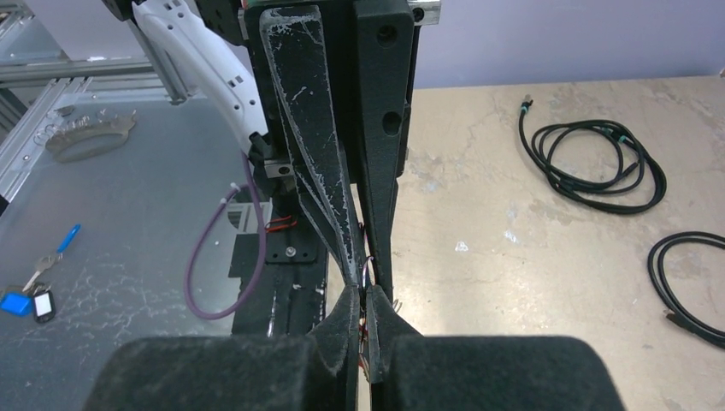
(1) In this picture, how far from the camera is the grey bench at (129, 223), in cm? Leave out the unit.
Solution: 54.3
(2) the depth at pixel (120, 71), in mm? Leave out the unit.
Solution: 781
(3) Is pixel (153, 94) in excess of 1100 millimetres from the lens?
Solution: Nope
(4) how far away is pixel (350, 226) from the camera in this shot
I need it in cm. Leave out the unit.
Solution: 15.2
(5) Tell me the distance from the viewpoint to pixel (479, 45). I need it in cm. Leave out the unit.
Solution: 65.0
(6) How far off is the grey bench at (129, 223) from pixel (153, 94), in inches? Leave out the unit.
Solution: 12.0
